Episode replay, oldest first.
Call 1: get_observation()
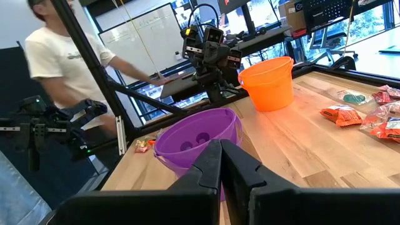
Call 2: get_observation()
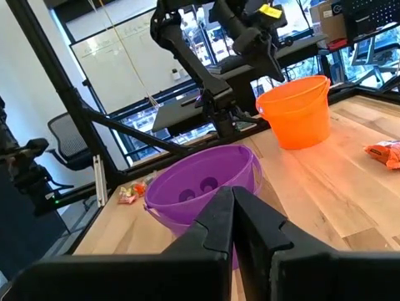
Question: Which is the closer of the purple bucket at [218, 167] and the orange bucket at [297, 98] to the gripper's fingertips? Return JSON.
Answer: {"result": "purple bucket"}

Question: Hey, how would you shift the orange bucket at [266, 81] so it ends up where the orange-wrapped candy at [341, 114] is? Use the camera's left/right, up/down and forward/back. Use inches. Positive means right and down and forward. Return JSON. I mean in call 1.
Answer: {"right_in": 4.1, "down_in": 3.3, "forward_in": -5.1}

